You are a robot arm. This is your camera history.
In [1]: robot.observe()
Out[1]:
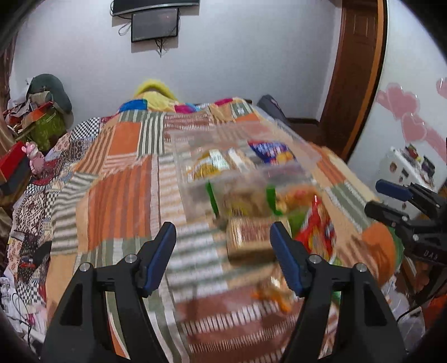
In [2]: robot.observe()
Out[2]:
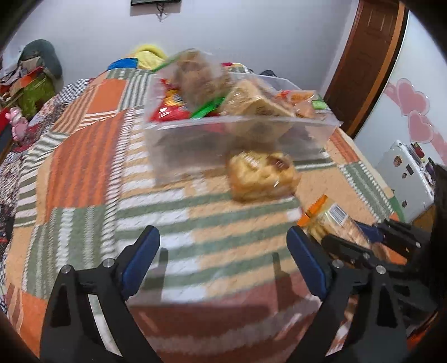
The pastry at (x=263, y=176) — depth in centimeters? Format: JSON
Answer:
{"result_cm": 16.5}
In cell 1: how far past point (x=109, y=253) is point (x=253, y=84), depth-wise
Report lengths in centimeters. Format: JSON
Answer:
{"result_cm": 134.1}
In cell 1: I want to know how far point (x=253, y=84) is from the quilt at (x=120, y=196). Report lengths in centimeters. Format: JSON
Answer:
{"result_cm": 169.4}
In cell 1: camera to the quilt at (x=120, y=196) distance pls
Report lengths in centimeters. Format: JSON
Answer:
{"result_cm": 29.5}
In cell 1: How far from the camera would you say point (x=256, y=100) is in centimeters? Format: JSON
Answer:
{"result_cm": 169.6}
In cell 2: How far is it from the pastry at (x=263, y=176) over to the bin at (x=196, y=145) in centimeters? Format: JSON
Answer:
{"result_cm": 7.2}
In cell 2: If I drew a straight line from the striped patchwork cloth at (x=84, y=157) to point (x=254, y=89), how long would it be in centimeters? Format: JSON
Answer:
{"result_cm": 25.1}
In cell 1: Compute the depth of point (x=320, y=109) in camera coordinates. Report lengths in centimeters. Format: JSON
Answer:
{"result_cm": 196.2}
